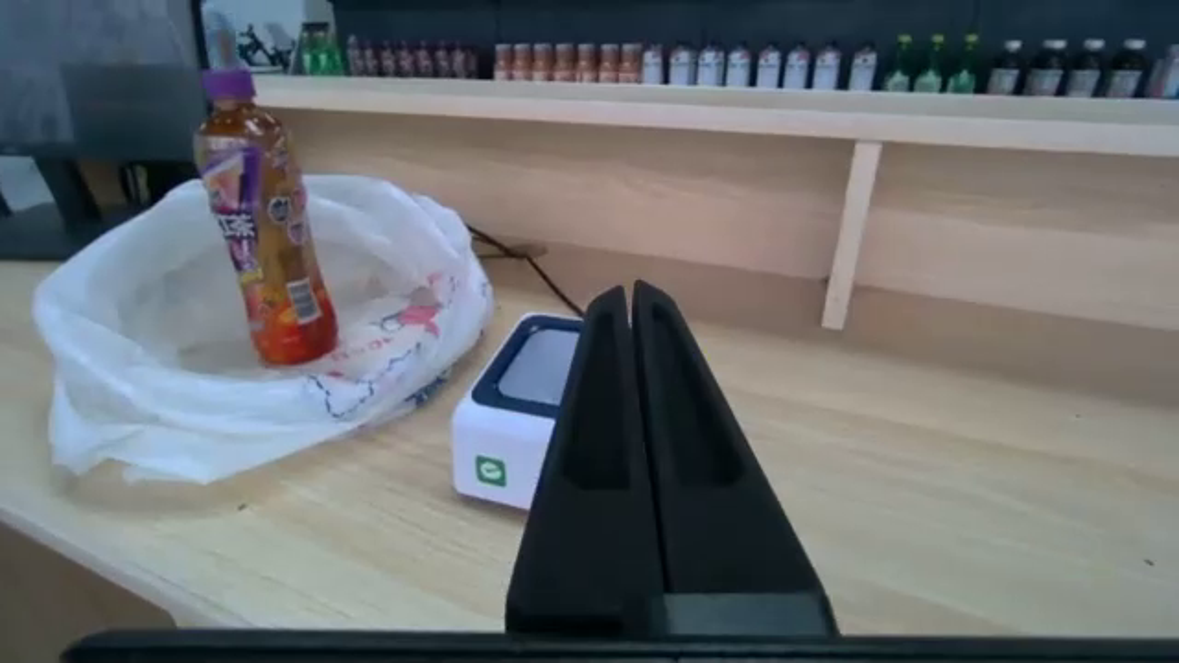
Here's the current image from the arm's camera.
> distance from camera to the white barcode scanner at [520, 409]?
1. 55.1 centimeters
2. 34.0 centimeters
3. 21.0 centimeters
2. 34.0 centimeters
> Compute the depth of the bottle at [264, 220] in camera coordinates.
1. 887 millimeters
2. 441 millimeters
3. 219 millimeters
2. 441 millimeters
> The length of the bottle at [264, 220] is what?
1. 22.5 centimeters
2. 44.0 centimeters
1. 22.5 centimeters
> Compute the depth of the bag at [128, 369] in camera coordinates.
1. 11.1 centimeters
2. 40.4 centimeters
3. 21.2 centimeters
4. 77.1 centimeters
2. 40.4 centimeters
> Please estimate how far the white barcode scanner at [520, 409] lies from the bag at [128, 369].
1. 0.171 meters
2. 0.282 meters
2. 0.282 meters
